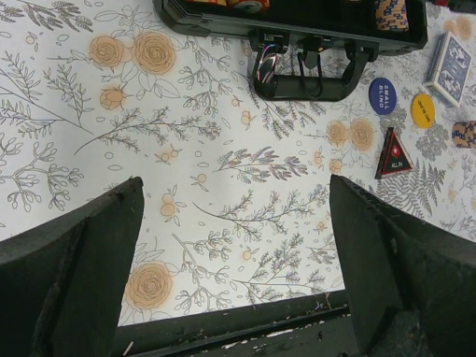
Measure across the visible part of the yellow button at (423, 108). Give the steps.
True span ~ 4.8 cm
Endpoints: (423, 93), (423, 128)
Span in the image = 128 - 93 = 35 px
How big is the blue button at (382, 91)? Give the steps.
True span ~ 4.6 cm
Endpoints: (382, 78), (382, 114)
Span in the image = 114 - 78 = 36 px
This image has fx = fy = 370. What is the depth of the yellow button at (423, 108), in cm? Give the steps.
Distance from the camera = focal length * true span / span in the image = 370 * 4.8 / 35 = 50.7 cm
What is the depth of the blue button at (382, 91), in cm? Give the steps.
Distance from the camera = focal length * true span / span in the image = 370 * 4.6 / 36 = 47.3 cm
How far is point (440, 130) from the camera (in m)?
0.518
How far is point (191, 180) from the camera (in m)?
0.336
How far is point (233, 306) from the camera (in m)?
0.348
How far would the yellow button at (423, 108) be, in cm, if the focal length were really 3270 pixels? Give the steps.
Distance from the camera = focal length * true span / span in the image = 3270 * 4.8 / 35 = 448.5 cm
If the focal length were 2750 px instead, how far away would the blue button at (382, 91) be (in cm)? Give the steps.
Distance from the camera = focal length * true span / span in the image = 2750 * 4.6 / 36 = 351.4 cm
